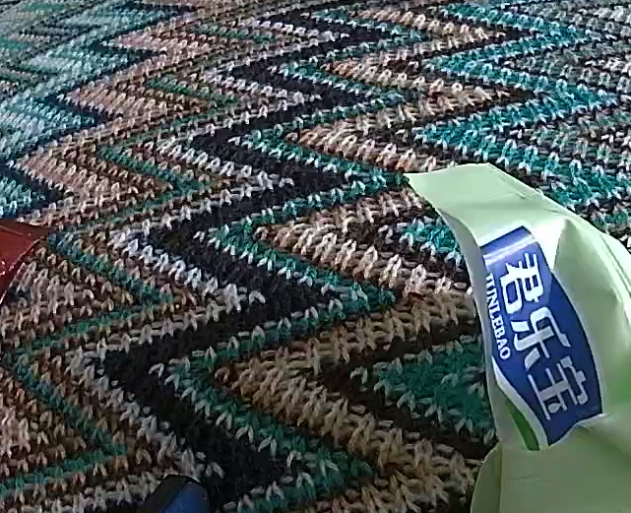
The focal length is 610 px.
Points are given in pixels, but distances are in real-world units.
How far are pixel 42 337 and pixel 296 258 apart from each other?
71 mm

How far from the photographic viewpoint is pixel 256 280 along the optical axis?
0.14 m

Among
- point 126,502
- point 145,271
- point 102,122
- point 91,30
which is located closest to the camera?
point 126,502

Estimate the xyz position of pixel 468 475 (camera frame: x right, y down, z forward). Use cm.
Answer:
(2.6, 3.9, 10.1)

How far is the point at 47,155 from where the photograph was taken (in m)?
0.21

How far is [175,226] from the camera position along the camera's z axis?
0.535ft

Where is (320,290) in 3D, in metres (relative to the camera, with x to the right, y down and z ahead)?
(0.001, 0.008, 0.137)

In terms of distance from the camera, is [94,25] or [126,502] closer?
[126,502]

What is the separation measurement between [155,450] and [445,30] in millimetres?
172

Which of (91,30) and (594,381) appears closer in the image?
(594,381)

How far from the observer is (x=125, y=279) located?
0.505ft

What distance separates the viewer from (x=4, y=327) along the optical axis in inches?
6.06

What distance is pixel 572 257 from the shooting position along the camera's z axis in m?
0.08

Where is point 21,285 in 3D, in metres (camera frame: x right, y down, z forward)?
(-0.087, 0.006, 0.163)

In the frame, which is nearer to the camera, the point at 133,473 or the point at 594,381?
the point at 594,381

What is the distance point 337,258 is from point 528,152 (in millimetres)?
60

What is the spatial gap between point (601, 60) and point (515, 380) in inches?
5.96

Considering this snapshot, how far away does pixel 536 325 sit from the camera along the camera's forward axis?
0.249ft

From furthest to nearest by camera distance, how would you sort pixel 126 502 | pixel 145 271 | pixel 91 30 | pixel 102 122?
pixel 91 30 → pixel 102 122 → pixel 145 271 → pixel 126 502

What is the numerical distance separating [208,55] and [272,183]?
9.0 centimetres

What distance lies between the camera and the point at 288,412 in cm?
11.8

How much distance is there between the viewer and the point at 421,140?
167 mm

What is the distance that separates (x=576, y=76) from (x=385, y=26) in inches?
2.97
